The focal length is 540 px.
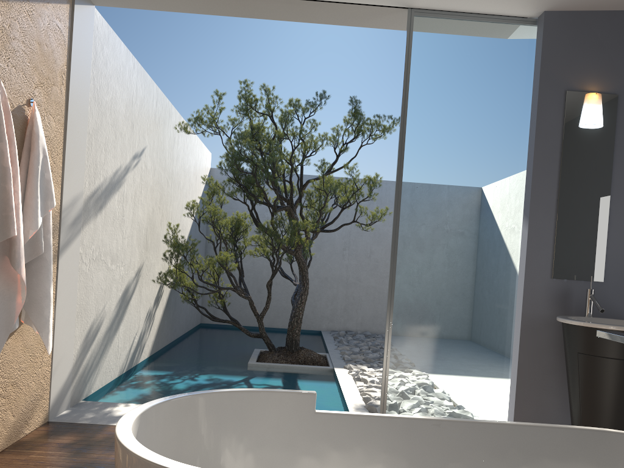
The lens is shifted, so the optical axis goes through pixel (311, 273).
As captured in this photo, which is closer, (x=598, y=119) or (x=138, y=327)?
(x=598, y=119)

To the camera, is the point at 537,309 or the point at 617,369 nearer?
the point at 617,369

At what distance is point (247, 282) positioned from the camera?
9572mm

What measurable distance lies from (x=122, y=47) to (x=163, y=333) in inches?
137

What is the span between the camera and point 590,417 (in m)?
3.15

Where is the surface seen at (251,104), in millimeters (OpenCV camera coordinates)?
(-664, -1847, 5905)

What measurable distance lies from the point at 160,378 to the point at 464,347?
122 inches

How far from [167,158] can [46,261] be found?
3502mm

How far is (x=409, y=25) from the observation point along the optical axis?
3.70m

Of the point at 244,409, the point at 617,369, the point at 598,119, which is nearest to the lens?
the point at 244,409

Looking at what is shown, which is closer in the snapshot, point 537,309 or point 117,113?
point 537,309

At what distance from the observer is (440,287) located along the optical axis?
376cm

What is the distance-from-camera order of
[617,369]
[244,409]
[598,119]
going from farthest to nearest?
[598,119]
[617,369]
[244,409]

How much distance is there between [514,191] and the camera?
3.76 metres

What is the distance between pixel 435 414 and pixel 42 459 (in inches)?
98.4

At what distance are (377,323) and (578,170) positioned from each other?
20.5 ft

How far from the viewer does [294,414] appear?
6.75ft

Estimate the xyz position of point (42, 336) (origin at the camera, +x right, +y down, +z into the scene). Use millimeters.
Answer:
(-1592, 372, 3183)

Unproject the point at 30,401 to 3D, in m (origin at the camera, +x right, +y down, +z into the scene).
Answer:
(-1.79, 0.82, 3.41)

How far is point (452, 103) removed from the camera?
12.3 feet

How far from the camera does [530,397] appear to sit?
3678mm

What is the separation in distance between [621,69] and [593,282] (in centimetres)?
145

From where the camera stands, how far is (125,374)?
538 cm
